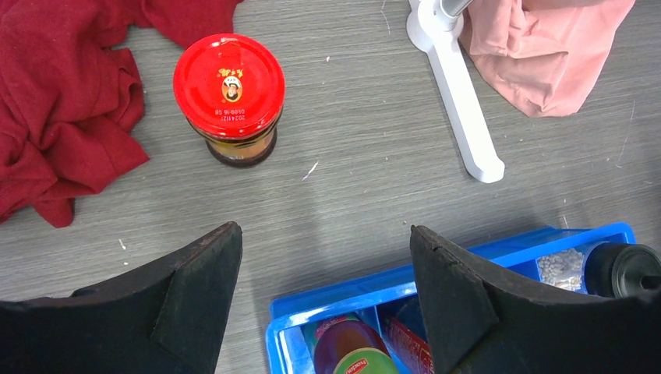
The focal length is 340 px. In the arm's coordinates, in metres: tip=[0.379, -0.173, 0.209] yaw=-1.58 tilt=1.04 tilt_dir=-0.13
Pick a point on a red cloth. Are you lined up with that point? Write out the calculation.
Red cloth: pixel (72, 103)
Spot straight below the gripper: (287, 236)
Offset right in the image ≈ -0.178 m
Offset up in the image ≈ 0.103 m
Image right, in the arm's axes = (cos(yaw), sin(yaw)) = (cos(-1.58), sin(-1.58)) = (-0.009, -1.000)
Image up, in the arm's axes = (-sin(yaw), cos(yaw)) = (1.000, -0.009)
Move = offset right · image right + offset up · image up = -0.178 · (-0.009, -1.000) + 0.103 · (1.000, -0.009) = (0.105, 0.177) m
New position = tip + move = (0.379, -0.173) + (0.105, 0.177) = (0.484, 0.004) m
Length of the move = √(0.105² + 0.177²) = 0.206 m
Lined up (within 0.02 m)? 0.206 ≥ 0.02, so no
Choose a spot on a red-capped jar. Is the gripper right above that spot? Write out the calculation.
Red-capped jar: pixel (227, 81)
Spot straight below the gripper: (287, 236)
Offset right in the image ≈ -0.050 m
Offset up in the image ≈ 0.090 m
Image right, in the arm's axes = (cos(yaw), sin(yaw)) = (cos(-1.58), sin(-1.58)) = (-0.009, -1.000)
Image up, in the arm's axes = (-sin(yaw), cos(yaw)) = (1.000, -0.009)
Move = offset right · image right + offset up · image up = -0.050 · (-0.009, -1.000) + 0.090 · (1.000, -0.009) = (0.090, 0.049) m
New position = tip + move = (0.379, -0.173) + (0.090, 0.049) = (0.469, -0.124) m
Length of the move = √(0.090² + 0.049²) = 0.102 m
Lined up (within 0.02 m)? 0.102 ≥ 0.02, so no
